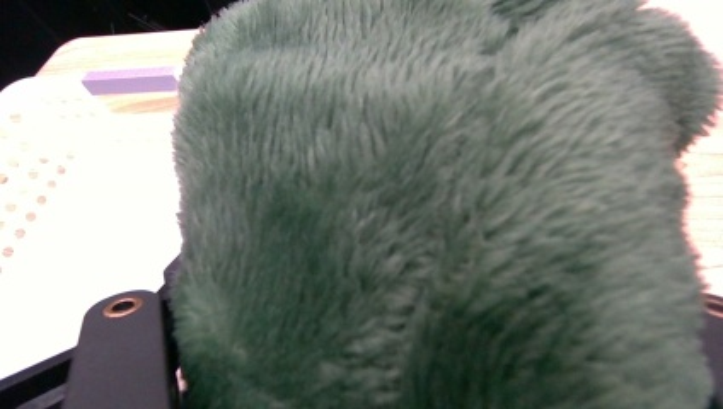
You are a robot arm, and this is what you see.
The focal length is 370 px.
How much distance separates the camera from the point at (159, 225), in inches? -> The camera is 11.0 inches from the point at (159, 225).
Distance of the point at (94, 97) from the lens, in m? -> About 0.273 metres from the camera.
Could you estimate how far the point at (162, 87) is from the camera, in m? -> Close to 0.254 metres.
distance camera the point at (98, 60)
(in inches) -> The point at (98, 60) sits about 16.8 inches away.
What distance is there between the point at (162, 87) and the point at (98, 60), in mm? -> I get 256 millimetres.
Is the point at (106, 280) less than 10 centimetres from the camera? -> No.
